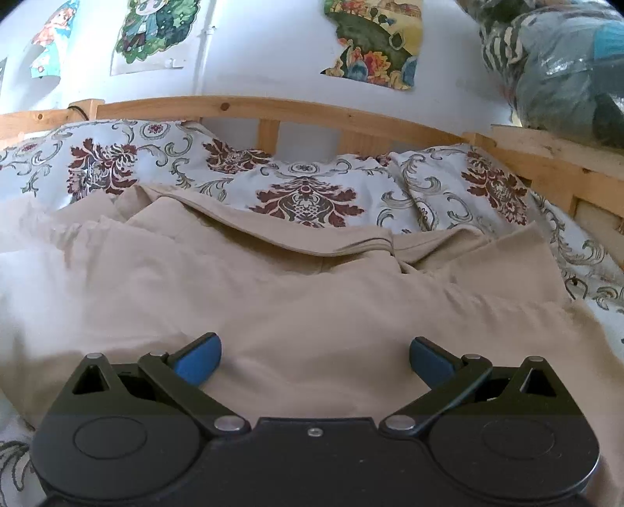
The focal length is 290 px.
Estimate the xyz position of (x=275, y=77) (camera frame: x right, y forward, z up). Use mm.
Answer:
(-101, 606, 470)

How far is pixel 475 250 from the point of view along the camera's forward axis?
279 millimetres

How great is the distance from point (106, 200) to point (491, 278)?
0.474m

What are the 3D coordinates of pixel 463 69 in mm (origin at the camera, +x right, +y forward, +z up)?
(401, 590, 547)

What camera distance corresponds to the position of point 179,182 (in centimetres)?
46.5

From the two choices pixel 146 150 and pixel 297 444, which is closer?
pixel 297 444

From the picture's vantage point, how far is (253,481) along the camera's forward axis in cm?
3.9

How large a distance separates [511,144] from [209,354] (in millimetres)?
750

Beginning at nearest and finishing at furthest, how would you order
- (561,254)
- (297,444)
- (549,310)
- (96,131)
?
1. (297,444)
2. (549,310)
3. (561,254)
4. (96,131)

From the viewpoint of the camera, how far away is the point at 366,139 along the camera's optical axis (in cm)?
62.4

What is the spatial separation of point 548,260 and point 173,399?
31.3cm

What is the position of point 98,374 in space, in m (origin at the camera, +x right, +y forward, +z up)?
(-0.068, 0.068, -0.033)

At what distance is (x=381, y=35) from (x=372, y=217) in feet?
1.785

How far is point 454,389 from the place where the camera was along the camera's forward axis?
6.8 centimetres

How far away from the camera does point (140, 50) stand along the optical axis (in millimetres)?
522

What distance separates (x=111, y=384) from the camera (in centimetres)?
6.0

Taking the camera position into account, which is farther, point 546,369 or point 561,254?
point 561,254

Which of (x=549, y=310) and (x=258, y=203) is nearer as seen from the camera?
(x=549, y=310)

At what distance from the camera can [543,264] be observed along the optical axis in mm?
224

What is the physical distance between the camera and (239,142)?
62.5 cm

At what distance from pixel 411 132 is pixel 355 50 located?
26.0 centimetres

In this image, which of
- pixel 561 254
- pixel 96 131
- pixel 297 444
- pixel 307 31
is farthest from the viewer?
pixel 307 31

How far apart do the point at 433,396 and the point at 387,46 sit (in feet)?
2.634
